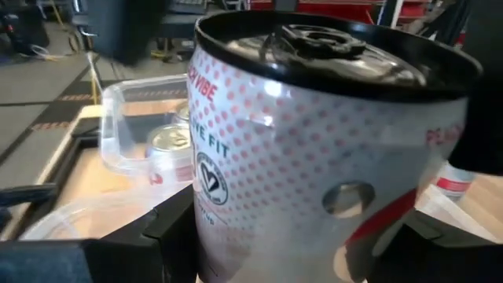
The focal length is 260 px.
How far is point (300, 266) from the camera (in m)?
0.065
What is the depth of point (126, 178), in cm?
39.2
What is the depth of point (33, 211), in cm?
32.4
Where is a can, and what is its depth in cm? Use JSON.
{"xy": [327, 111], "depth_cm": 4.4}
